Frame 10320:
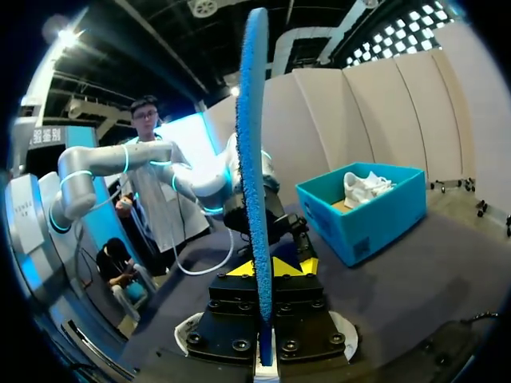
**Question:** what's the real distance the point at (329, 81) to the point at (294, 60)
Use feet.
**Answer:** ~13.6 feet

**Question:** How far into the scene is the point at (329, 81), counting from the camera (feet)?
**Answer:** ~5.1 feet

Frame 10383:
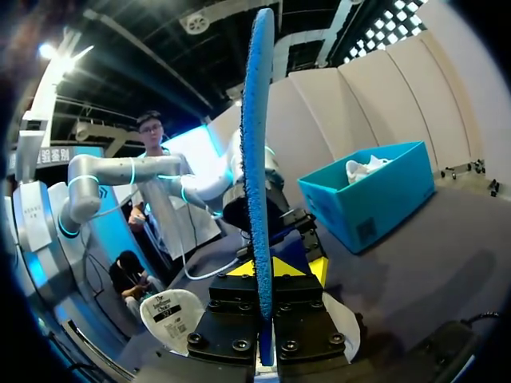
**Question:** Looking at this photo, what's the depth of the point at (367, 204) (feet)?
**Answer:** ~0.9 feet

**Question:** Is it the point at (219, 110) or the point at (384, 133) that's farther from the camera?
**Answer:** The point at (219, 110)

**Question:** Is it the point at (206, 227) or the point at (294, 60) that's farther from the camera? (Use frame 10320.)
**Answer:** The point at (294, 60)

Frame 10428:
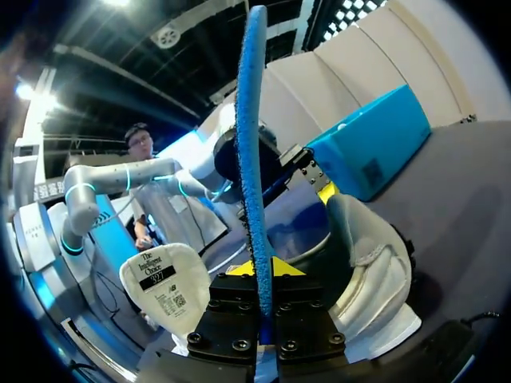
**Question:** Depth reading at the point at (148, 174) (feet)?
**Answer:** ~1.8 feet

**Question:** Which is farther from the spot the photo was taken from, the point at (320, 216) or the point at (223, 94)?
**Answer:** The point at (223, 94)

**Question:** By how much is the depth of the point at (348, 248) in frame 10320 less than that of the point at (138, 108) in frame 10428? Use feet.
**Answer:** 9.4 feet

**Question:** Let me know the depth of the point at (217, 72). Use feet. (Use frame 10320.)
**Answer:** ~13.9 feet

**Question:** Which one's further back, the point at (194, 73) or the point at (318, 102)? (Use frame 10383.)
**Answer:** The point at (194, 73)

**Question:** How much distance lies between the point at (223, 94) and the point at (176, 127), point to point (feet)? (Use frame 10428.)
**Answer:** ~6.4 feet

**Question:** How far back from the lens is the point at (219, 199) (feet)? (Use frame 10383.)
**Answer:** ~1.3 feet

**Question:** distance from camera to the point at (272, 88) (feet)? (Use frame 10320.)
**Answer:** ~5.2 feet

